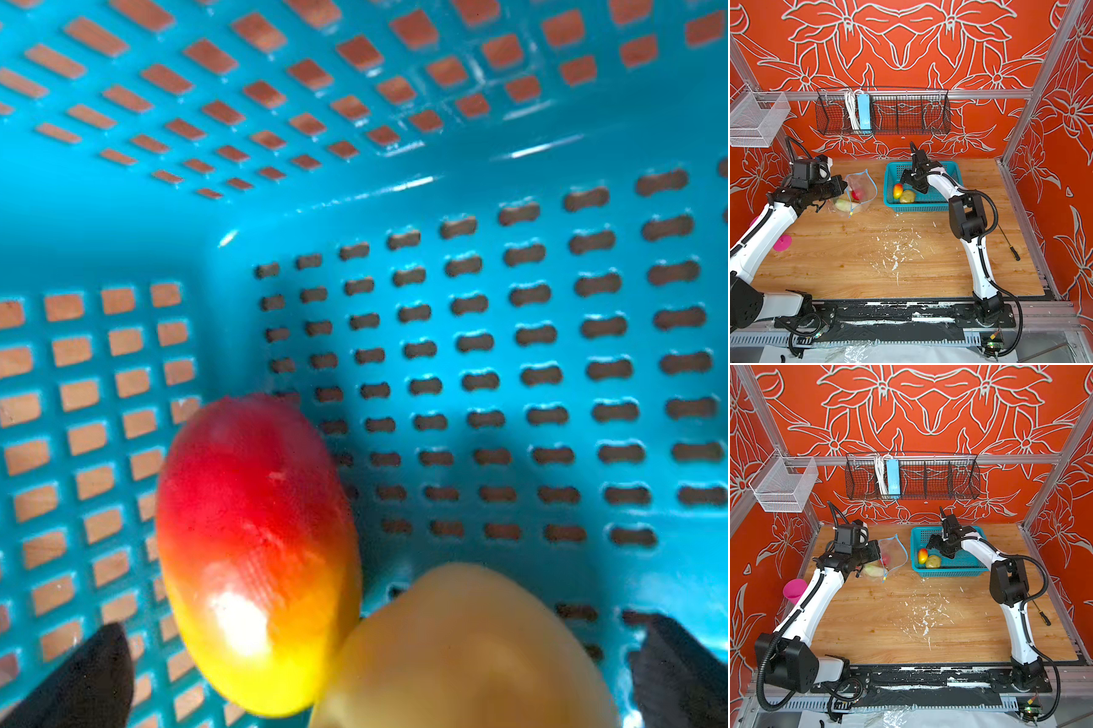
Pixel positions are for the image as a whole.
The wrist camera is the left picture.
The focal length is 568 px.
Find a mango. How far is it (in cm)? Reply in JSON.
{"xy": [255, 544], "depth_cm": 12.5}
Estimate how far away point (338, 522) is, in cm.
13.8
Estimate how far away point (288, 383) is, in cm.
16.9
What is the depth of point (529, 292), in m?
0.135
